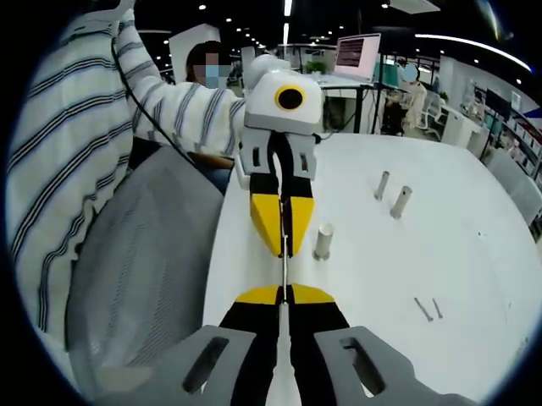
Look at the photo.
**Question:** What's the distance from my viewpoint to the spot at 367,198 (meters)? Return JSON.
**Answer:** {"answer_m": 0.330}

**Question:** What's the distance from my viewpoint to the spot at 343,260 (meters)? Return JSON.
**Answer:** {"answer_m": 0.243}

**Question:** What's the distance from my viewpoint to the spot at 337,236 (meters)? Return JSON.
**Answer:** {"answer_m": 0.274}

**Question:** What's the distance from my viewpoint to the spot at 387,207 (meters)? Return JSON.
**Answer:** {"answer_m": 0.309}

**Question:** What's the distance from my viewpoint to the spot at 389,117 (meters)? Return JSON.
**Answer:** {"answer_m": 1.656}

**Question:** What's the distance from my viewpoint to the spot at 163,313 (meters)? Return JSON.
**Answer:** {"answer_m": 0.170}

